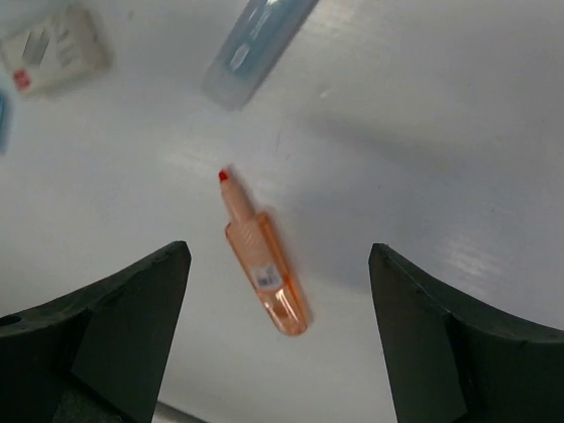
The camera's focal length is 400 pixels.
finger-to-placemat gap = can't see any placemat
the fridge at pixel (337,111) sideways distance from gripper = not in the image
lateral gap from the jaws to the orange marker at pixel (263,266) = 0.4 in left
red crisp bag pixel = not found
